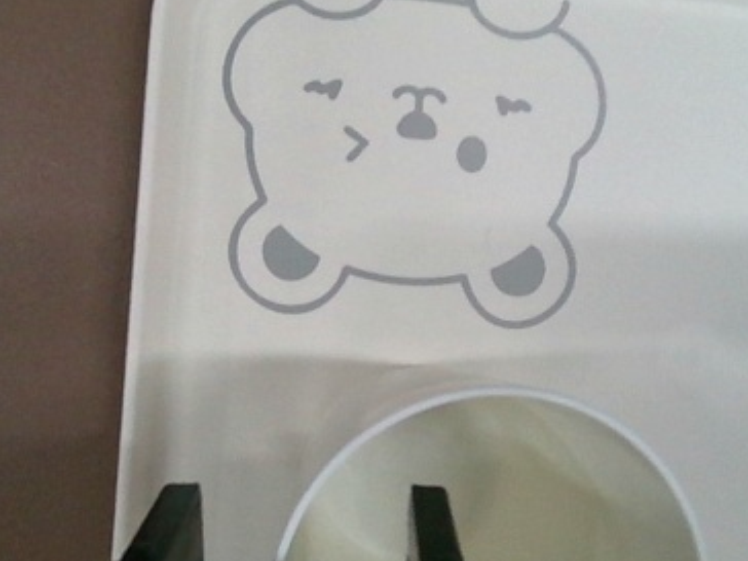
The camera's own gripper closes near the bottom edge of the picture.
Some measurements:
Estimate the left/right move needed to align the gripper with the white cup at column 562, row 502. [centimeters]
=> right: 6.2
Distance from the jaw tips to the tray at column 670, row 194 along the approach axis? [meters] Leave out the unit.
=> 0.065
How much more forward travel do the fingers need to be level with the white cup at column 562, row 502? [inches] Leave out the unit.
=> 1.2
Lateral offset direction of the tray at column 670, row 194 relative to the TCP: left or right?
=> right
